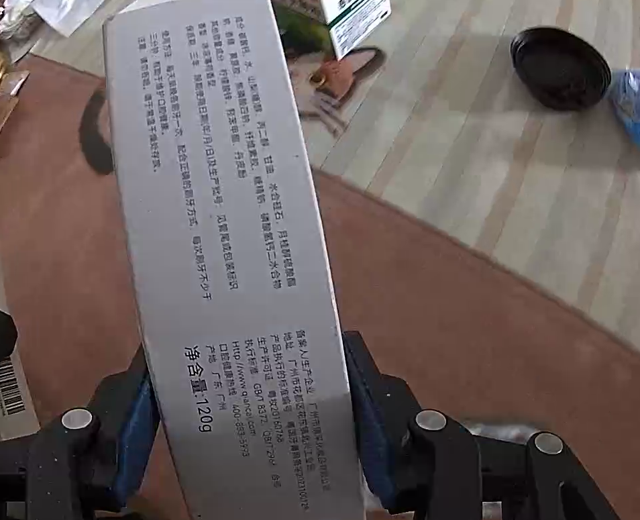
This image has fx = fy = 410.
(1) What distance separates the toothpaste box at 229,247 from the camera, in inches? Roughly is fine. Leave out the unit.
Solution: 4
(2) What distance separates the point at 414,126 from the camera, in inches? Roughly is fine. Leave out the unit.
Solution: 12
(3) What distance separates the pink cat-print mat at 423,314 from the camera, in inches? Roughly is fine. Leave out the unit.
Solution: 11
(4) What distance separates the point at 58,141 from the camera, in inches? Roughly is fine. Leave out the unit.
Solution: 15
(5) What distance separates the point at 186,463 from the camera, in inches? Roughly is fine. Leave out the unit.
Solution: 3
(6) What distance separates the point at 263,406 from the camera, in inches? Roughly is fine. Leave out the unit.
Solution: 4
